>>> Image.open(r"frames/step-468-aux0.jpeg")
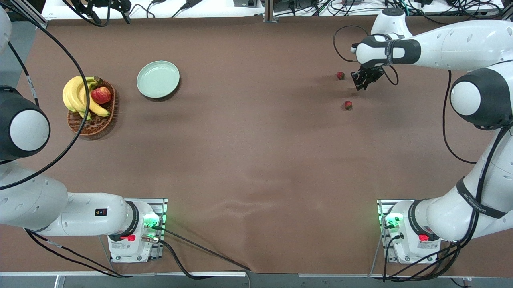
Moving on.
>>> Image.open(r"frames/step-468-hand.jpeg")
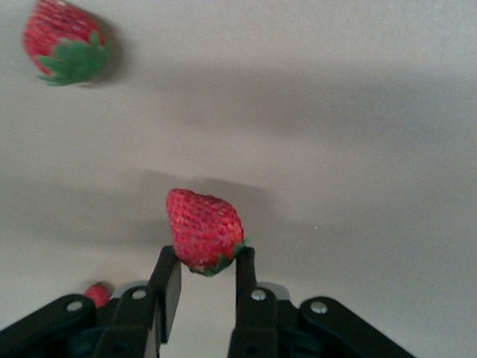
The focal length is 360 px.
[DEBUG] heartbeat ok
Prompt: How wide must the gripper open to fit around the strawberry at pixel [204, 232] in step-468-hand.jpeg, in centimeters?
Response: 3.2 centimeters

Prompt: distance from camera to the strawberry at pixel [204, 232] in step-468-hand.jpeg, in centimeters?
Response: 15.6 centimeters

